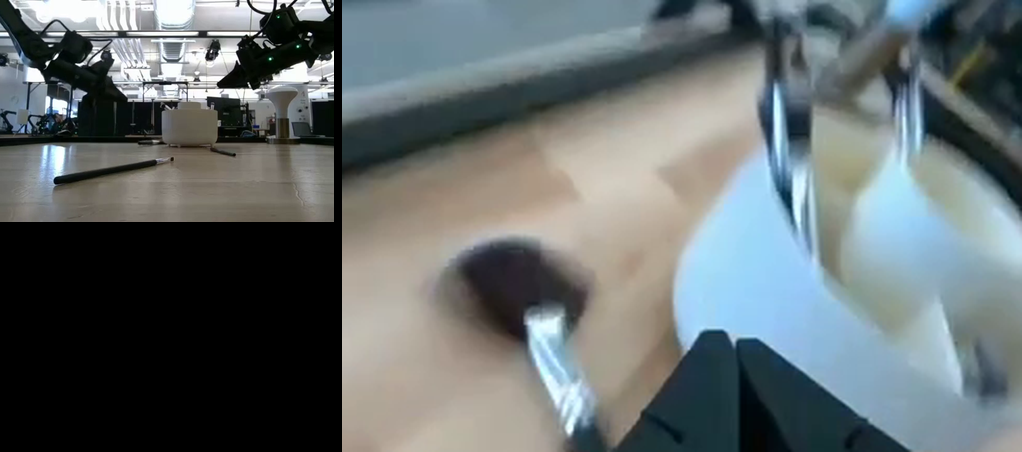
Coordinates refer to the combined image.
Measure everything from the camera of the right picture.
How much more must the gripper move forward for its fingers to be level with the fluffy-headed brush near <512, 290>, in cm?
14.7 centimeters
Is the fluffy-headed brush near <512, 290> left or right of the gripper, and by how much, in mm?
76 millimeters left
